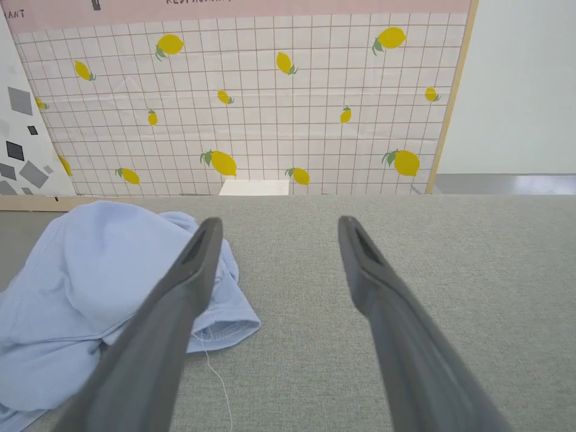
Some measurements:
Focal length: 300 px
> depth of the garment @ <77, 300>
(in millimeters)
Around 224 mm.
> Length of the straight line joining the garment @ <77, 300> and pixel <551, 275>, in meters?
Around 0.443 m.
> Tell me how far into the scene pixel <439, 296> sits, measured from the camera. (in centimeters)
Around 28.3 cm.
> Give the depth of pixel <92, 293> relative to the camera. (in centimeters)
Around 22.4 cm.
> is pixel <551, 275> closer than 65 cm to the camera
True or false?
True.
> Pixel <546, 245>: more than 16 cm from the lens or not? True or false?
True.
